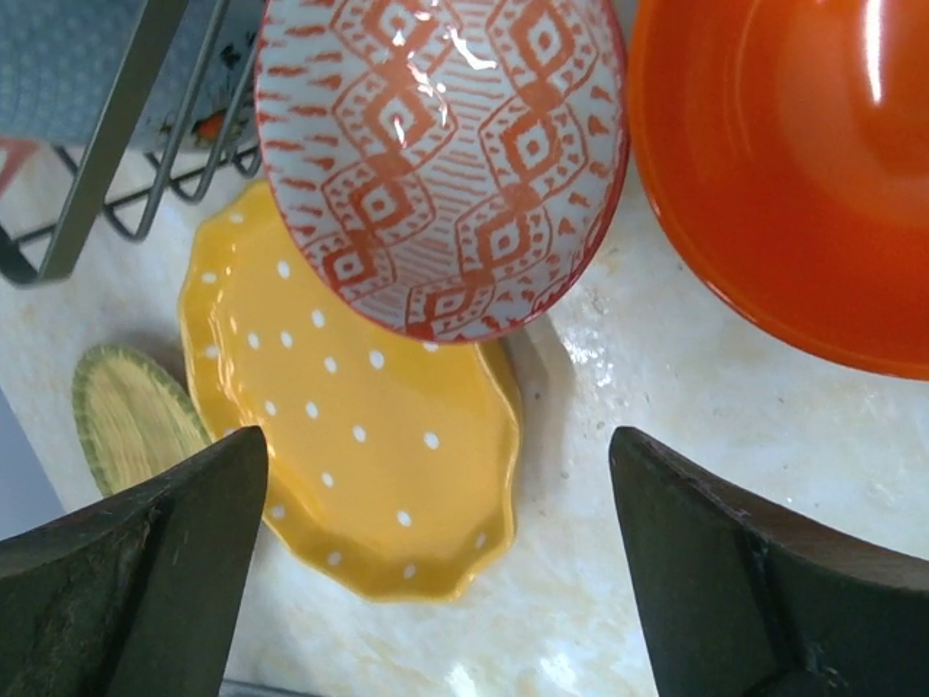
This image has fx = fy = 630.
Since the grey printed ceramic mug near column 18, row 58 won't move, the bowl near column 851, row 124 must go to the left in the image to meet it.
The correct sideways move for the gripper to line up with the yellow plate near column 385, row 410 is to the left.
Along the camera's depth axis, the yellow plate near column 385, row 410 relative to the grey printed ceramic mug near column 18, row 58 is farther.
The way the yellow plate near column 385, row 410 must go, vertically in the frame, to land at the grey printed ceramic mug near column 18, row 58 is up.
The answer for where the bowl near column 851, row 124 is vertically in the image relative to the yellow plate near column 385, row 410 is up.
